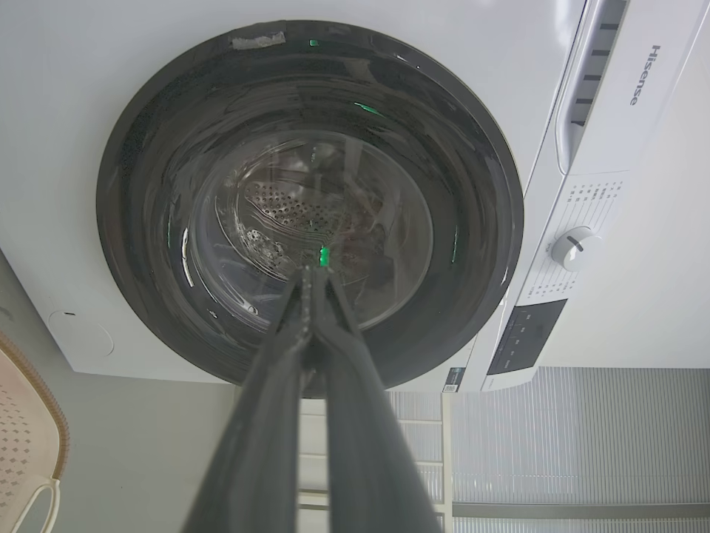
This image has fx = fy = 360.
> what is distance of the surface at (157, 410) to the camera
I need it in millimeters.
~944 mm
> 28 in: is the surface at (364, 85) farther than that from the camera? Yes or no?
No
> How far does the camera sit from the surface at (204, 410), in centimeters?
~124.0 cm
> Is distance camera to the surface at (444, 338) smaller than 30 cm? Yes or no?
No
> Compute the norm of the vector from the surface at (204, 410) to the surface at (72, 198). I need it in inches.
~40.4 in
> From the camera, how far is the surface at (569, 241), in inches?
~19.5 in
